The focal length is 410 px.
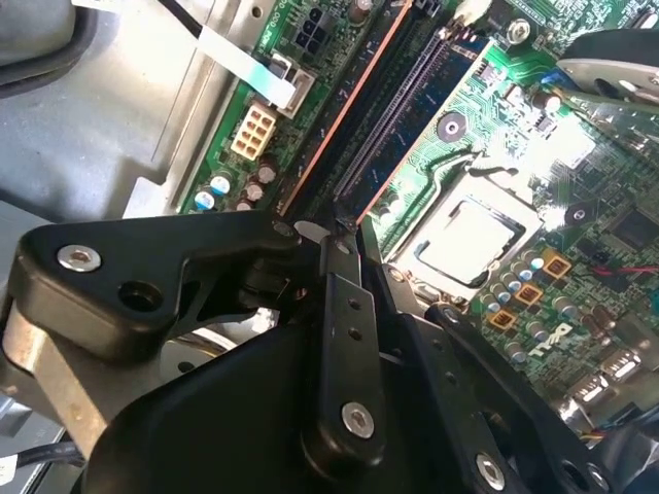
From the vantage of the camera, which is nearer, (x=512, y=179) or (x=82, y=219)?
(x=512, y=179)

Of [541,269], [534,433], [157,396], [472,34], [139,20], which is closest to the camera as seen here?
[157,396]

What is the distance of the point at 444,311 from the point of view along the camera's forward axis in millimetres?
119

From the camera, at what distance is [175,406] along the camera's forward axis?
0.059 metres

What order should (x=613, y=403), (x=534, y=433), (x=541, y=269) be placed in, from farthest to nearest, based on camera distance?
(x=613, y=403)
(x=541, y=269)
(x=534, y=433)

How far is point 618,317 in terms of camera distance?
0.704 ft

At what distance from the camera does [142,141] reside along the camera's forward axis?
180 mm

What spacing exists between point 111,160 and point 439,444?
0.590 ft

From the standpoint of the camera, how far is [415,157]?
169 millimetres

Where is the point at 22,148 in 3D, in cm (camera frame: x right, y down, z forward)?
(-13.7, -4.4, 18.0)

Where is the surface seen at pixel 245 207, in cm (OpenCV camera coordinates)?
(-3.3, -1.6, 16.5)

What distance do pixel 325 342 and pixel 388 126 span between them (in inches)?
4.07

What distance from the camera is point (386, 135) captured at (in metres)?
0.156

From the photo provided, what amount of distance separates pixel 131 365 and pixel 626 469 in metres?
0.208

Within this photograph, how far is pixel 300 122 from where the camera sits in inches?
6.18

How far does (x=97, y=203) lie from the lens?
0.193m

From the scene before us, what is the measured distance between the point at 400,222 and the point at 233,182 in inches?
2.95

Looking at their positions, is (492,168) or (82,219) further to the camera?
(82,219)

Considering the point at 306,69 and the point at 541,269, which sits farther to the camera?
the point at 541,269

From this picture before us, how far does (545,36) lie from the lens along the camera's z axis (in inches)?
5.84

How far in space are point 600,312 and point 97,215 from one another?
0.260m

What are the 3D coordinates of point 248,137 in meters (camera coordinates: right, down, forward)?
(-0.030, -0.041, 0.153)

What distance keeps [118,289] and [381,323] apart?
2.52 inches
